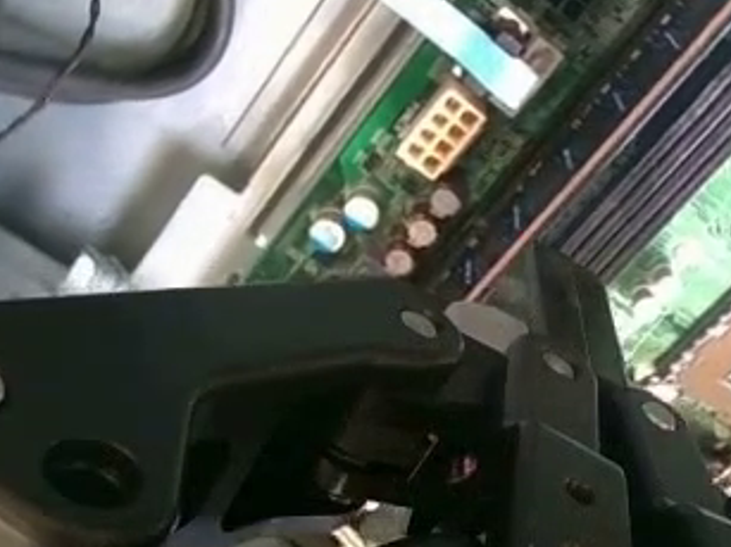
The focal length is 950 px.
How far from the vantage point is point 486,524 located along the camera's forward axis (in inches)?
3.44

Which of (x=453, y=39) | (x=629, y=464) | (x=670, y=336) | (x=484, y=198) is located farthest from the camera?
(x=670, y=336)

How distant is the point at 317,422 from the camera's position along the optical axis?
0.332 ft

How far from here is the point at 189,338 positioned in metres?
0.091

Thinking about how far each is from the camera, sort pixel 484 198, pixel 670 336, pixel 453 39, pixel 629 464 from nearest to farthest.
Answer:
pixel 629 464, pixel 453 39, pixel 484 198, pixel 670 336

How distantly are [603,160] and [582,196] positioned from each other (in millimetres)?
36

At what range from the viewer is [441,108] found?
0.195m

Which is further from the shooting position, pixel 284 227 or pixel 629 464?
pixel 284 227

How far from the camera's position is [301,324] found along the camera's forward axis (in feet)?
0.332

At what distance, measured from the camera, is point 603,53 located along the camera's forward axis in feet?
0.639

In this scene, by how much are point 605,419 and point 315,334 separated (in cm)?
4.0

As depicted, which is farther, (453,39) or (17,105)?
(17,105)

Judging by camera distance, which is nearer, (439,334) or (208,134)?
(439,334)

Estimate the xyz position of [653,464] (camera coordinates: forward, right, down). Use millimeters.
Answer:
(104, 33, 22)

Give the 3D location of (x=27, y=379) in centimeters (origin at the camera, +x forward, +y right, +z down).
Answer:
(7.8, -2.6, 0.8)

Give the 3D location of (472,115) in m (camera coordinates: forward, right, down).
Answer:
(0.199, 0.023, -0.033)

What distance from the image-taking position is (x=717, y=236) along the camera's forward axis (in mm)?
215

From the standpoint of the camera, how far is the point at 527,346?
0.123 metres

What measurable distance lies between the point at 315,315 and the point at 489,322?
1.40 inches

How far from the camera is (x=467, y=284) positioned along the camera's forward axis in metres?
0.193

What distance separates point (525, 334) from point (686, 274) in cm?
10.7

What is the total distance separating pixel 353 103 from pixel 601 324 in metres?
0.099
